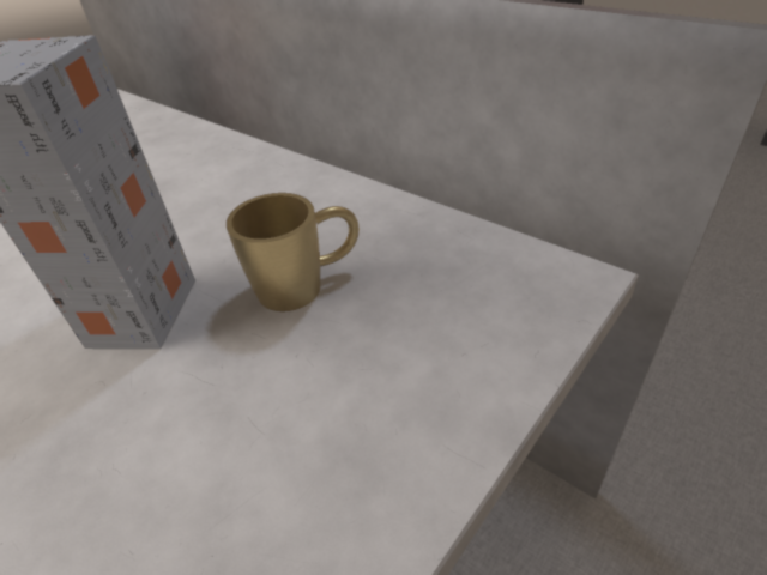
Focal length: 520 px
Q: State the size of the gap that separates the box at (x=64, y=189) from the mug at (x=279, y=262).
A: 58 mm
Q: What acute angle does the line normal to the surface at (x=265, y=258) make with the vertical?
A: 87°
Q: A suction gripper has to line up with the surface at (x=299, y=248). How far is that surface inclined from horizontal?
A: 88°
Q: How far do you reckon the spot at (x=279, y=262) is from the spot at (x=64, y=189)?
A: 153 mm
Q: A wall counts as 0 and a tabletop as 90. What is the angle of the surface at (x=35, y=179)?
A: 0°
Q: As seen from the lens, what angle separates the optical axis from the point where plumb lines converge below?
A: 49°
